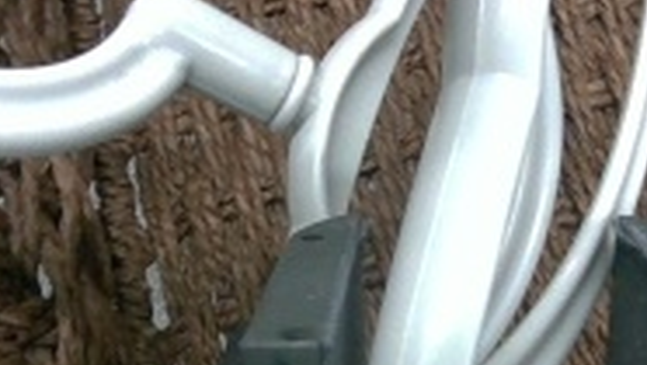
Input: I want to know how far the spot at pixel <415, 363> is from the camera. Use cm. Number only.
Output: 7.4
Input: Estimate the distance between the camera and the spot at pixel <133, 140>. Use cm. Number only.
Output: 20.1
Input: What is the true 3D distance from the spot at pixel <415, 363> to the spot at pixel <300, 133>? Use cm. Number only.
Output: 4.0
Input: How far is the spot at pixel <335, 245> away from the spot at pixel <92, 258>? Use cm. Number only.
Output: 8.6
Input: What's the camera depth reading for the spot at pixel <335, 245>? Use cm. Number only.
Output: 9.3
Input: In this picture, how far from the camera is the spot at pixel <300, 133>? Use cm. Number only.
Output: 10.4
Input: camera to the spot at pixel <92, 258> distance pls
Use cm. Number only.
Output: 16.3
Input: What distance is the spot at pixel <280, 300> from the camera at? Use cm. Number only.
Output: 8.1
